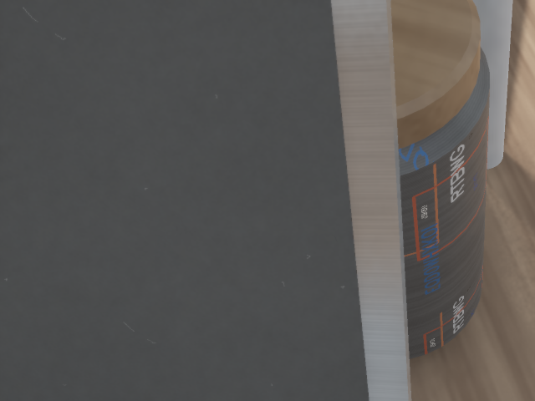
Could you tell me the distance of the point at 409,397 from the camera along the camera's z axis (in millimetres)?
196

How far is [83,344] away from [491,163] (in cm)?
19.7

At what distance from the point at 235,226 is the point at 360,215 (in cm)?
2.6

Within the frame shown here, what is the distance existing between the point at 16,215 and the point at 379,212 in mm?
77

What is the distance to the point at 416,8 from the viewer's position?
21.4cm

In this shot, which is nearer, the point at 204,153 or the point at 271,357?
the point at 204,153

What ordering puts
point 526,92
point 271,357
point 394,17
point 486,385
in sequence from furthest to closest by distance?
point 526,92 > point 486,385 > point 394,17 > point 271,357

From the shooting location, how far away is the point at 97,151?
0.17m

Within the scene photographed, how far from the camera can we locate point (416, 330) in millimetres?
278

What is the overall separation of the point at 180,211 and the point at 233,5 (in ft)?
0.15

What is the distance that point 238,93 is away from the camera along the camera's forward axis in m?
0.15

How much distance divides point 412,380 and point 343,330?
0.12 meters

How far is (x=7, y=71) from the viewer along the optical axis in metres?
0.16

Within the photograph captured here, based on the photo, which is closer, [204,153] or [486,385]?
[204,153]

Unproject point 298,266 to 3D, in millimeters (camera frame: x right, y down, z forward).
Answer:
(6, 14, 175)

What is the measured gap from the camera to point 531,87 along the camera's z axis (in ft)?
1.18

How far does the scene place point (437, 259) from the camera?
0.25 m

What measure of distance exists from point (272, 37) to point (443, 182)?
0.09 metres

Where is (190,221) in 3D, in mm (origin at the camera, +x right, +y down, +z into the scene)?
(-16, 4, 173)

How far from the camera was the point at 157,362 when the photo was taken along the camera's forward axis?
0.20m

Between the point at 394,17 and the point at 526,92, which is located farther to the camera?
the point at 526,92

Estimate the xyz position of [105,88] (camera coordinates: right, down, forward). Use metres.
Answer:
(-0.030, -0.021, 0.157)

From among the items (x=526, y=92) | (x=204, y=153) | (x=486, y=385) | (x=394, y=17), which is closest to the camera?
(x=204, y=153)
